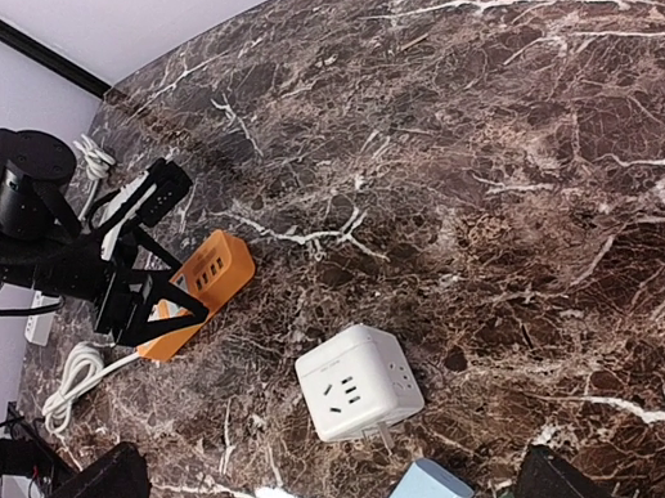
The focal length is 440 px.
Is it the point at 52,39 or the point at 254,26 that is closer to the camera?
the point at 254,26

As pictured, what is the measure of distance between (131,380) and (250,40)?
46.6 centimetres

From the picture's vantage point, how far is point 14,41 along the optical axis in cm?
69.8

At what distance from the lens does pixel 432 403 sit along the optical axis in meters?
0.274

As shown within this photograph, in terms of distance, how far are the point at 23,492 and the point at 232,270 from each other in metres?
0.653

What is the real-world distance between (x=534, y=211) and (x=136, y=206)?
0.303 metres

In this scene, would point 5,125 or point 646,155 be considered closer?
point 646,155

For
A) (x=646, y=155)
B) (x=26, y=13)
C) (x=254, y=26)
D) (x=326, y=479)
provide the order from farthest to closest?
(x=26, y=13) → (x=254, y=26) → (x=326, y=479) → (x=646, y=155)

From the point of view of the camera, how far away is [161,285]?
1.085ft

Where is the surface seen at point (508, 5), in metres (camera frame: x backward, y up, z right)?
(-0.337, 0.221, 0.160)

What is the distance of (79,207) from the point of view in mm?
722

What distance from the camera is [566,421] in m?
0.223

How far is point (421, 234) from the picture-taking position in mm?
321

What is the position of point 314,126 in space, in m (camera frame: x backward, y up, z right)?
(-0.421, 0.120, -0.018)

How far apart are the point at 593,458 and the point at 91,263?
15.01 inches

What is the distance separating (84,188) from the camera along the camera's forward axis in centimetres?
73.6

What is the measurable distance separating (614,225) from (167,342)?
404mm

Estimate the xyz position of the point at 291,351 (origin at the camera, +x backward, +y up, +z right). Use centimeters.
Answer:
(-35.2, -8.4, -3.4)

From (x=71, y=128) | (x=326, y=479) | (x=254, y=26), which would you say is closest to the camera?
(x=326, y=479)

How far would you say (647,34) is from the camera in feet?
0.839

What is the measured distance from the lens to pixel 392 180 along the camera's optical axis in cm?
35.0

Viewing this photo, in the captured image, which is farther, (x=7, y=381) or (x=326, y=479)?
(x=7, y=381)

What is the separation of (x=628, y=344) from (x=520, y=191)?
12.7 cm
